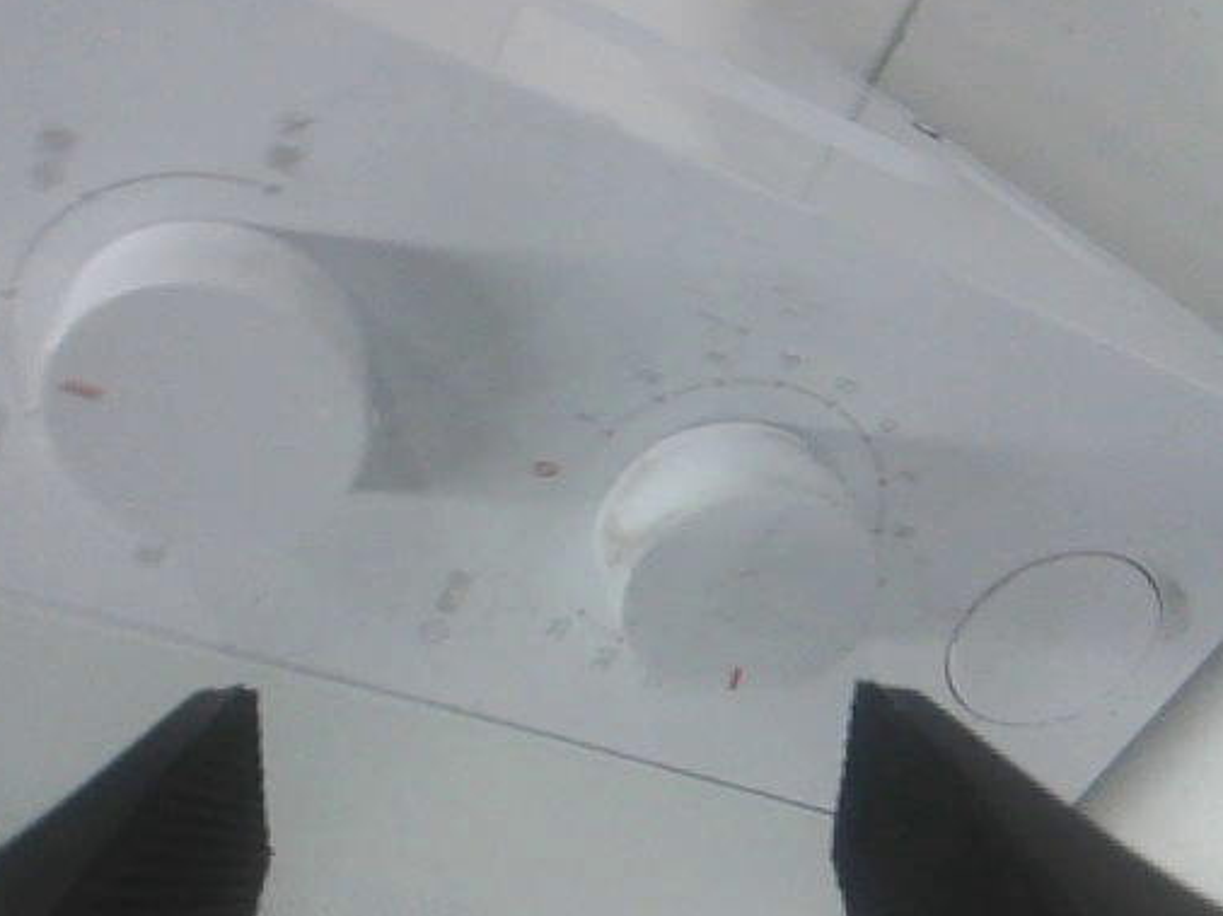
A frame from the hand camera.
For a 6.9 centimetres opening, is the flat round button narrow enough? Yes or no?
Yes.
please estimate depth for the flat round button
18.9 centimetres.
